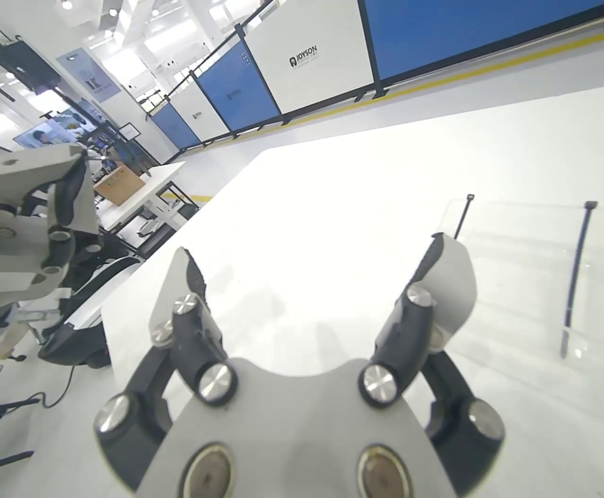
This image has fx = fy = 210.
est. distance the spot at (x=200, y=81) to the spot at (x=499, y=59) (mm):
3721
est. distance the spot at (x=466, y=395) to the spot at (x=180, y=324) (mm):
98
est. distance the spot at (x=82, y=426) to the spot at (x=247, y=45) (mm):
3631
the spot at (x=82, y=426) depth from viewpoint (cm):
113
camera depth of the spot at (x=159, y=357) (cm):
7
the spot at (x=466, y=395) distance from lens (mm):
68
